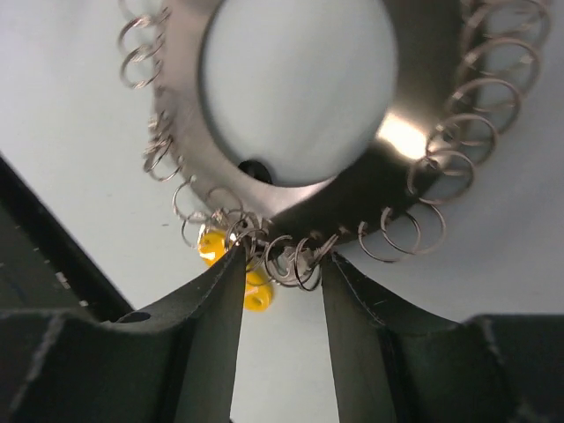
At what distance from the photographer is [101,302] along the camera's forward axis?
255mm

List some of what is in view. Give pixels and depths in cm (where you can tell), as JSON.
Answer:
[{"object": "keyring", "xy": [427, 97]}, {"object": "yellow key", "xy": [256, 291], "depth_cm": 16.9}]

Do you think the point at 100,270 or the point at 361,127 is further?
the point at 100,270

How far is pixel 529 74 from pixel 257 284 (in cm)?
13.3

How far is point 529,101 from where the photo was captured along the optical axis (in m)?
0.11

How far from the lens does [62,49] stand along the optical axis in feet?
0.64

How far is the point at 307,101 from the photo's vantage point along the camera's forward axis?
5.52 inches

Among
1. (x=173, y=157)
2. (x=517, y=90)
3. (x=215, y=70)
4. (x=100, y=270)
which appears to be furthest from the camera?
(x=100, y=270)

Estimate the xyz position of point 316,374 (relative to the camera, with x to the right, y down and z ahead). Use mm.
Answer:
(16, 84, 179)

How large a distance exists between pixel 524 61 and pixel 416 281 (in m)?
0.09

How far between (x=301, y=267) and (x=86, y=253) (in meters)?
0.17

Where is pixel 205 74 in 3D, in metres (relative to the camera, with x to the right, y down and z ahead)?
(-0.037, -0.064, 0.158)

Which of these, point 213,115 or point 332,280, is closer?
point 332,280

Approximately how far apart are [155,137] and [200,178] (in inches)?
1.35

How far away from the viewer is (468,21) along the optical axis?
109mm

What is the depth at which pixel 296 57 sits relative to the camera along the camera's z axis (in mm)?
137

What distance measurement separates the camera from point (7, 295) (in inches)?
11.93

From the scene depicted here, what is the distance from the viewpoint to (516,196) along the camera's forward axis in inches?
4.61
